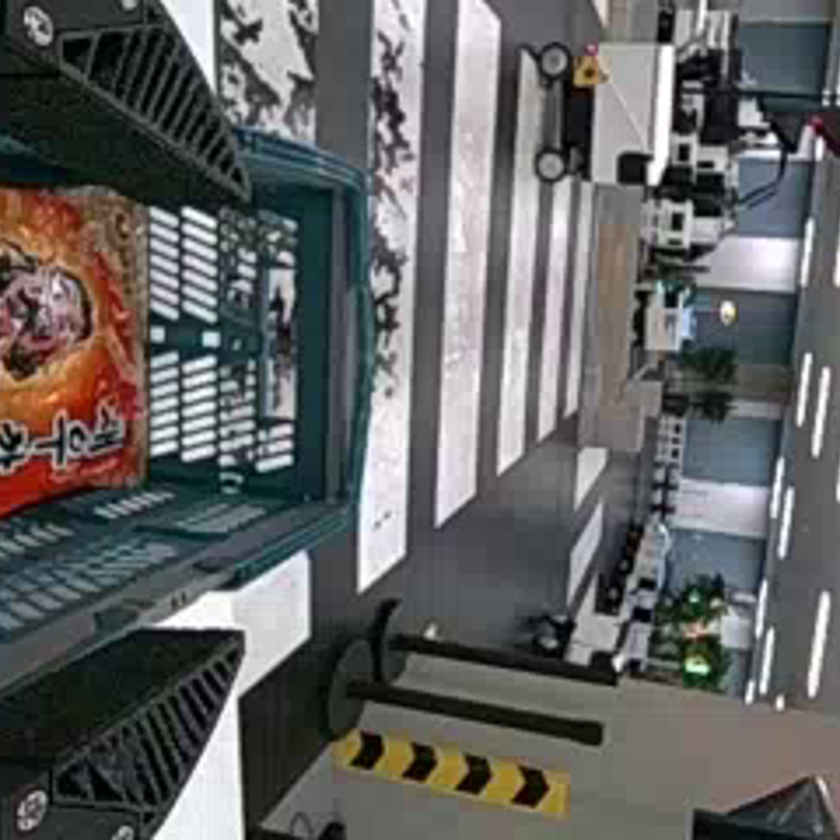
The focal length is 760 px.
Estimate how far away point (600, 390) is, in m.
6.88
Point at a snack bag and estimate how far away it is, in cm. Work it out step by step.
Pixel: (19, 260)
Endpoints: (17, 189), (21, 504)
Span in the image = √((21 − 17)² + (504 − 189)²) = 315 px
True span ≈ 14.8 cm
Depth = focal length × true span / span in the image = 760 × 14.8 / 315 = 35.7 cm
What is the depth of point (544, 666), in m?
2.76
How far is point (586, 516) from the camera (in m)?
7.75
